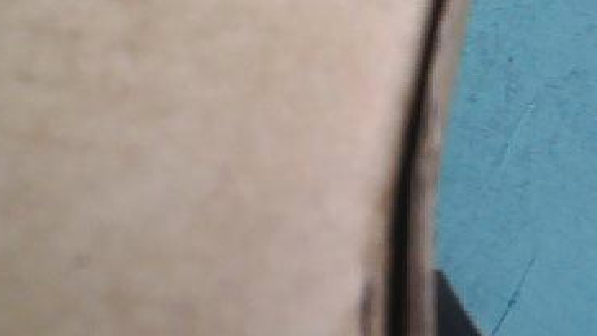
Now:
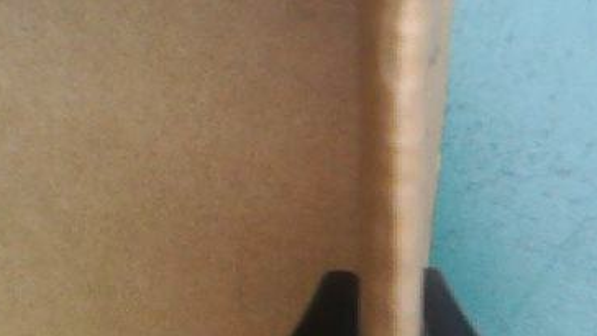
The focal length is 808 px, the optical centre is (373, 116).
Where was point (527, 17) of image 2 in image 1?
out of view
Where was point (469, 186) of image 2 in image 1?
[593, 27]
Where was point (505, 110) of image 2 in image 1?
out of view
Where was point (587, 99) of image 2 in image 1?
out of view
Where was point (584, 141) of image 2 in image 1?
out of view
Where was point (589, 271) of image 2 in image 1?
out of view
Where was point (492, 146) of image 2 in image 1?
out of view
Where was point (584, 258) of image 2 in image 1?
out of view
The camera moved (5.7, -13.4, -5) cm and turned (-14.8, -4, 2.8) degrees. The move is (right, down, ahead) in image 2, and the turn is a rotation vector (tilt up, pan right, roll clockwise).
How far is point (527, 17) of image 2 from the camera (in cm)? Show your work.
Same point in image 1: out of view, so can't triangulate
Depth by eye ≈ 31.7 cm
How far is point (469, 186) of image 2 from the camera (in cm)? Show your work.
Same point in image 1: (593, 27)
Lens distortion: small
With the camera's turn undone = (593, 27) rotated by (14.8, 4, -2.8) degrees = (662, -214)
Shift in y = -214 − 186 = -400 px
Pixels from centre = -214 − 116 = -330 px
Depth = (focal length × move down − pixels from centre × move ahead) / shift = (808 × (-13.4) − (-330) × (-5)) / (-400) = (-10827.2 − 1650) / (-400) = -12477.2 / (-400) = 31.2 cm
